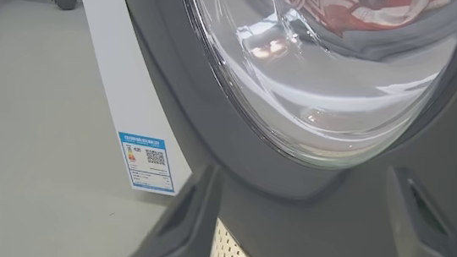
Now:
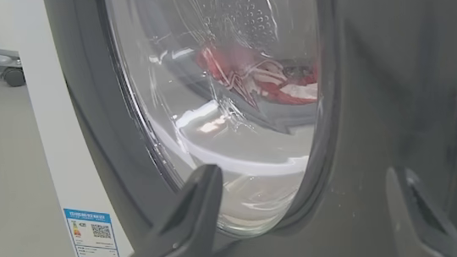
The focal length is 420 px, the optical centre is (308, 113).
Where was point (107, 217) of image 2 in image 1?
[161, 143]
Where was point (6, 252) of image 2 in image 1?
[62, 172]
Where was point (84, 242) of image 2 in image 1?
[138, 167]
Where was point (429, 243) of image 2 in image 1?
on the gripper
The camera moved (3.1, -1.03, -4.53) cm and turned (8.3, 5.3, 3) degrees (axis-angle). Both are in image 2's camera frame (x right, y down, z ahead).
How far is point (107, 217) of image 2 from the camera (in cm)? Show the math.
Match in image 1: (161, 143)
Lens distortion: small
Without the rotation = (161, 143) rotated by (-8.3, -5.3, -3) degrees = (115, 217)
Disparity in x = 115 − 107 = 8 px, too small to triangulate
Depth ≈ 56.0 cm
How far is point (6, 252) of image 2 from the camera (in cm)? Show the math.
Match in image 1: (62, 172)
Lens distortion: too large to triangulate
Depth ≈ 64.9 cm
